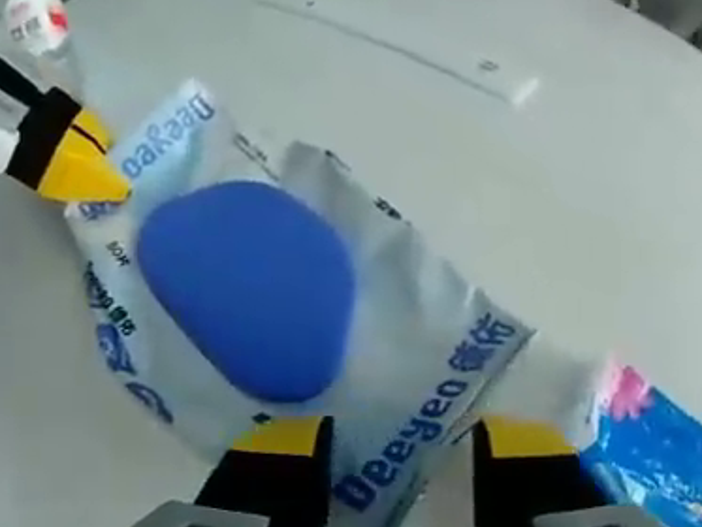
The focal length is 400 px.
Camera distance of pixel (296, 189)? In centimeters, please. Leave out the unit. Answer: 17.6
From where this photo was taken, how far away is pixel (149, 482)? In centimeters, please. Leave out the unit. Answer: 11.8
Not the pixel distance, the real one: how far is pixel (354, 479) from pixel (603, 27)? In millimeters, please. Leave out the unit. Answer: 587
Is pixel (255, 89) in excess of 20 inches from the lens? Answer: No
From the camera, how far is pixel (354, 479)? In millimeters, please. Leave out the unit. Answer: 108
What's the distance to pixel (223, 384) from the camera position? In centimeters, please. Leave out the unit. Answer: 13.5
